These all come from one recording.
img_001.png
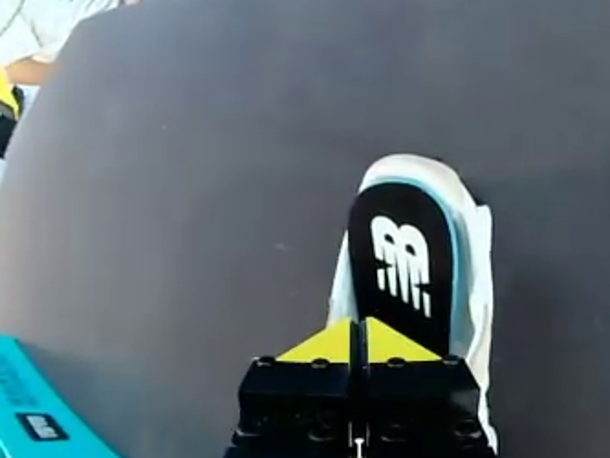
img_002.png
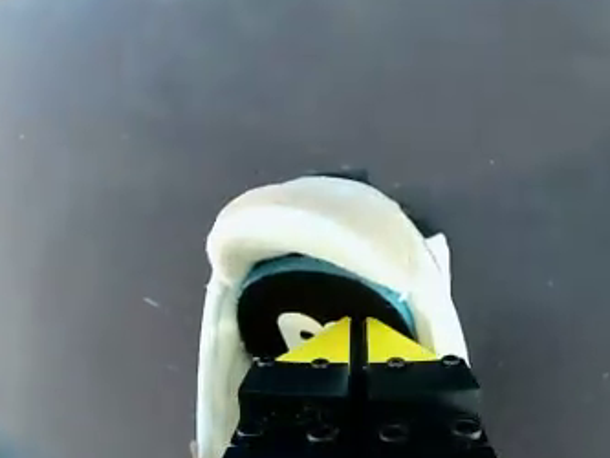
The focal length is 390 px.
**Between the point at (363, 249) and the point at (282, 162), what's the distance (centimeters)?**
14.6 centimeters

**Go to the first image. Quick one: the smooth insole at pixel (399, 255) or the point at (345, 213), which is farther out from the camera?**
the point at (345, 213)

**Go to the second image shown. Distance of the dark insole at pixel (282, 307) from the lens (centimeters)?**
11.2 centimeters

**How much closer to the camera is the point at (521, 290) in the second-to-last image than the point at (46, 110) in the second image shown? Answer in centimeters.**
5.0 centimeters

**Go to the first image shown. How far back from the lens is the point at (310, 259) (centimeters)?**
32.5 centimeters

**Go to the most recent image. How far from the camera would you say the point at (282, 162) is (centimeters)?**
22.1 centimeters

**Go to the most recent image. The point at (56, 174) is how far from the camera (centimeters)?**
27.5 centimeters

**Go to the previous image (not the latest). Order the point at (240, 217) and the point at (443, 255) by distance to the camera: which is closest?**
the point at (443, 255)

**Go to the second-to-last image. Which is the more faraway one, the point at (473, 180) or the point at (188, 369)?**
the point at (188, 369)

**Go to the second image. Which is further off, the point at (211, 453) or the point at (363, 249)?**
the point at (211, 453)

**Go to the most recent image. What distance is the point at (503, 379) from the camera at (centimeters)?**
16.7 centimeters

